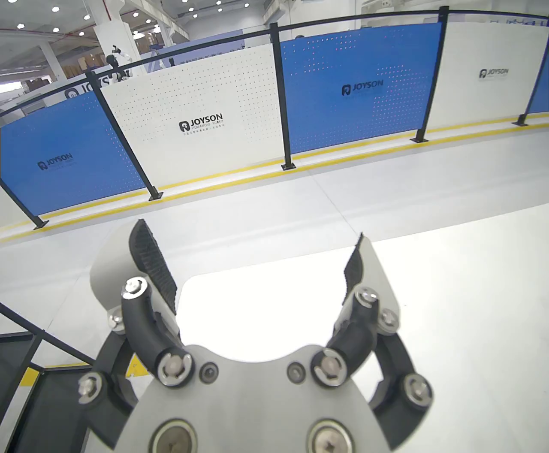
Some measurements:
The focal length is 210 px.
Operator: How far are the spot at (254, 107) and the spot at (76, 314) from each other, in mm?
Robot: 1937 millimetres.
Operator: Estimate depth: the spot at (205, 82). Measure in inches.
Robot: 59.5 inches.
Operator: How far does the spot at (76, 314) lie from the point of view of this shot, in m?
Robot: 1.187 metres.
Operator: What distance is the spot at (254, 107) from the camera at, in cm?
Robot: 168.3 centimetres.
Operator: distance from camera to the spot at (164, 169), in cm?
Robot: 189.6 centimetres.
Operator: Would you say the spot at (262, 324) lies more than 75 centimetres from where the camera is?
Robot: Nope.
